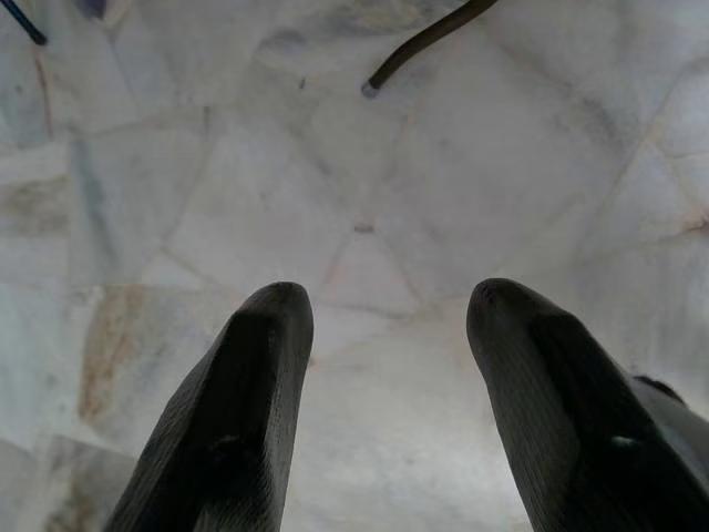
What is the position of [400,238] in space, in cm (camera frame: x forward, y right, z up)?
(71.1, 6.6, 4.4)

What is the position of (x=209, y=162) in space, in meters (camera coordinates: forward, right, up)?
(0.842, -0.277, 0.195)

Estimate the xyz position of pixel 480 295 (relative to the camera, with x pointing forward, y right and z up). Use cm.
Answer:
(9.9, 2.7, -0.6)

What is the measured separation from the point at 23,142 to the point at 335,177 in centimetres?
74.3

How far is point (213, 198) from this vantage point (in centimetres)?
83.5

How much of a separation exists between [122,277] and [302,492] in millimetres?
530

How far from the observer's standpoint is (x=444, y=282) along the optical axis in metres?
0.683

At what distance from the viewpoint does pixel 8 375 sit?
0.963 metres

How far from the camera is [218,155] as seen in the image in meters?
0.838

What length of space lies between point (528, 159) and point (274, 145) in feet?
1.417

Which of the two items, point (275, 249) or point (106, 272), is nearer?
point (275, 249)

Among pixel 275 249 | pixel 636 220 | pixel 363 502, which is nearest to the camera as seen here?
pixel 636 220

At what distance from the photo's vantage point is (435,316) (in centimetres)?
68.3

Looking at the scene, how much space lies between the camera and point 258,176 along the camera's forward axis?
0.813 m

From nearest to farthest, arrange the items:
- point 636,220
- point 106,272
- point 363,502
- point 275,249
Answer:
point 636,220
point 363,502
point 275,249
point 106,272

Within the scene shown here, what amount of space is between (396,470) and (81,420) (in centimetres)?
64.1

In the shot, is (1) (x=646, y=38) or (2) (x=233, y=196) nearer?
(1) (x=646, y=38)

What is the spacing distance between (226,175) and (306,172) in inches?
6.27

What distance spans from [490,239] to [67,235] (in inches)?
33.13

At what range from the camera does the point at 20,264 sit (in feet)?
3.179

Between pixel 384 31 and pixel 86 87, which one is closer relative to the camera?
pixel 384 31

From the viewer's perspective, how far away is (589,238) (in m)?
0.629

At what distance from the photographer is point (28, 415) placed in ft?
3.077
